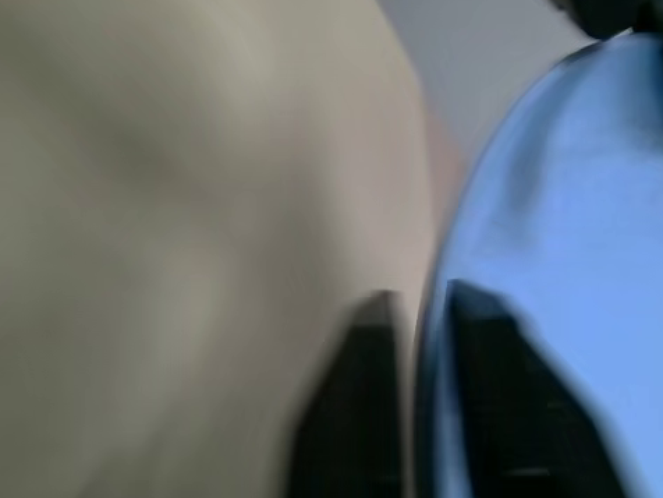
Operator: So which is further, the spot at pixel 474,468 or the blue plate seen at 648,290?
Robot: the blue plate seen at 648,290
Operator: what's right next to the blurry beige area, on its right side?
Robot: a blue object with a curved rim
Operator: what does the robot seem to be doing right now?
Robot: It looks like it's picking up or handling a blue, plate-like object by its edge.
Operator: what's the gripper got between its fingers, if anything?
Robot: The rim of a blue, round-edged object sits between the fingers, though I can't tell if they're clamped on it.
